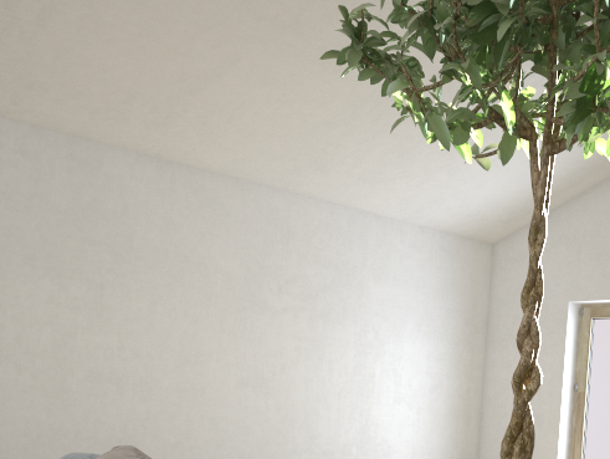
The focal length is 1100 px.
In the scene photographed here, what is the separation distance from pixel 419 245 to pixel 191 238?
8.57ft

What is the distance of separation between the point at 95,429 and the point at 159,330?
947 mm

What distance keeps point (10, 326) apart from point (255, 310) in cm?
218

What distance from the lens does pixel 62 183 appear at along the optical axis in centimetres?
823

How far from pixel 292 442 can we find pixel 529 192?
3.24 metres

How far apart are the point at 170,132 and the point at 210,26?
1.25m

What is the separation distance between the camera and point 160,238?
8733mm

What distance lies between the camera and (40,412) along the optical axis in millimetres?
7917

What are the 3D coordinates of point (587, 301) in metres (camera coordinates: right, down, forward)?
(2.66, 0.67, 10.35)

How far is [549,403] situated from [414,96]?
8737 millimetres

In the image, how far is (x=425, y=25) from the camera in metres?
2.03

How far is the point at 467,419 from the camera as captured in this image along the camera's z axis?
10873 mm

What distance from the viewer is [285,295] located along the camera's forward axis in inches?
374

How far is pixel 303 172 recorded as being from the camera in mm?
9364

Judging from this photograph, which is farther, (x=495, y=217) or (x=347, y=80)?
(x=495, y=217)

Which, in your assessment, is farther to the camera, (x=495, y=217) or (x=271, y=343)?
(x=495, y=217)

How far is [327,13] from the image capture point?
7.55 metres

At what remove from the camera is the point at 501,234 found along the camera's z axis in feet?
36.5

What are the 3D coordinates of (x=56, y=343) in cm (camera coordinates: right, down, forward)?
(-181, 83, 806)

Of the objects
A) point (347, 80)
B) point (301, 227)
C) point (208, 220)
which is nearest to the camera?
point (347, 80)

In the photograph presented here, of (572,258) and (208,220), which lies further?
(572,258)

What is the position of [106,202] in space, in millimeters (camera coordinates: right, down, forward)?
(-1487, -192, 8446)

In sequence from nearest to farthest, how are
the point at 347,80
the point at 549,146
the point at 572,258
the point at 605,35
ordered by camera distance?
the point at 605,35 → the point at 549,146 → the point at 347,80 → the point at 572,258
